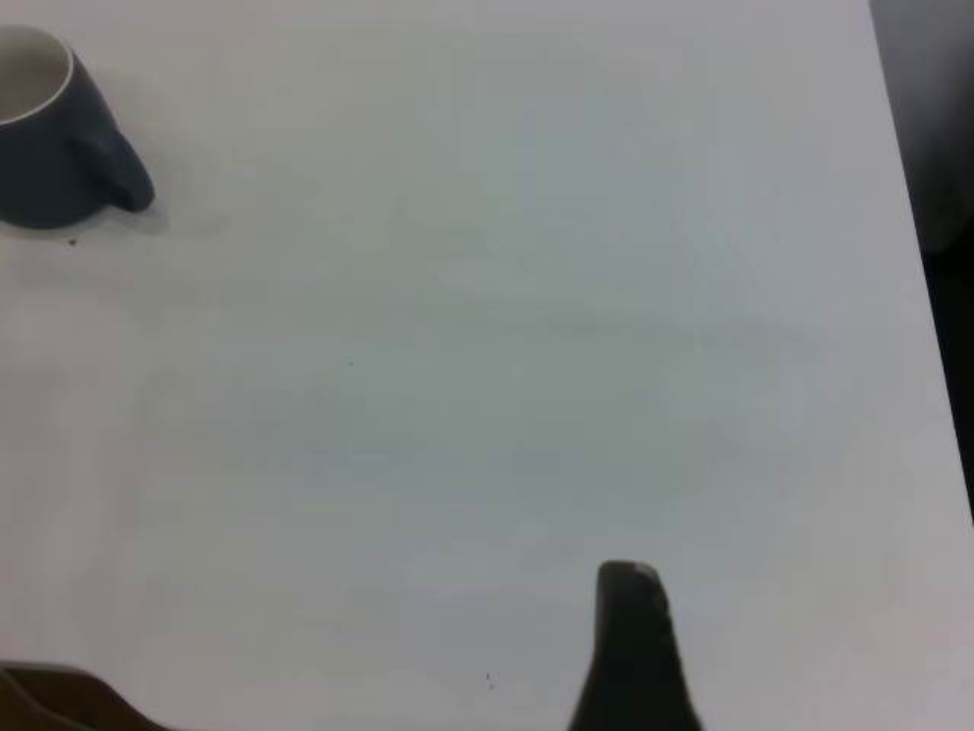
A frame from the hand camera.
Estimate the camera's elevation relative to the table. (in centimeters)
The camera is 45.9 cm above the table.
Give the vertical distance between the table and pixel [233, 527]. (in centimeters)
Pixel [233, 527] is 0.0 cm above the table.
